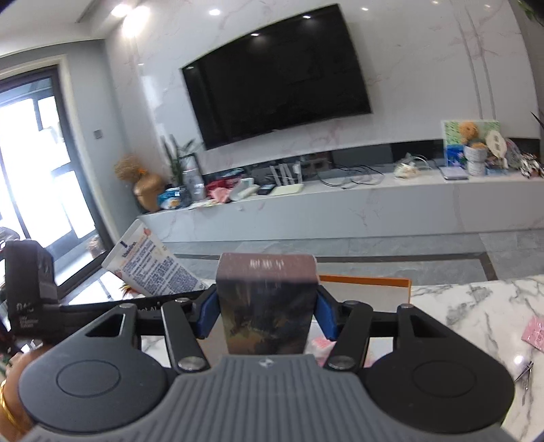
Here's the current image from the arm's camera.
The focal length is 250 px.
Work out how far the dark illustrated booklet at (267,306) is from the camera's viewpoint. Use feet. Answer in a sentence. Measured from the camera, the dark illustrated booklet at (267,306) is 0.4ft away.
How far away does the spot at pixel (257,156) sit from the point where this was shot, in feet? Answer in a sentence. The distance between the lens and the spot at pixel (257,156) is 5.8ft.
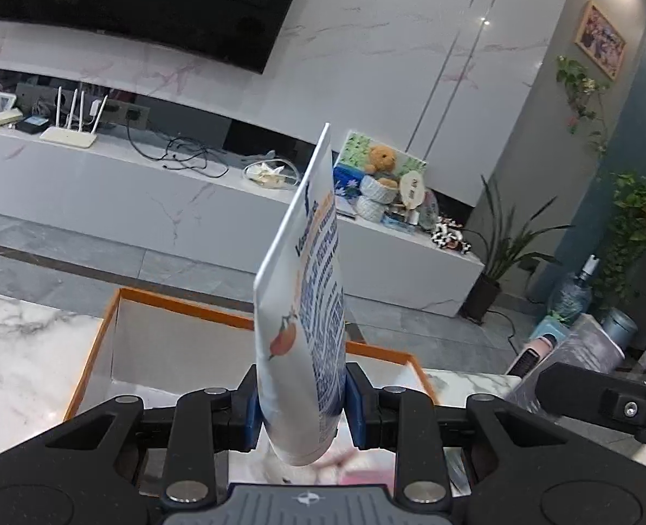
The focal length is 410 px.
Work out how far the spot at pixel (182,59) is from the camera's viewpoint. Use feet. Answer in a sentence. Measured from the camera, the spot at pixel (182,59) is 4.2ft away.
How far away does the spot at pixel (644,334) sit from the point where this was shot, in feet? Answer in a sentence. The distance between the lens and the spot at pixel (644,334) is 8.6ft.
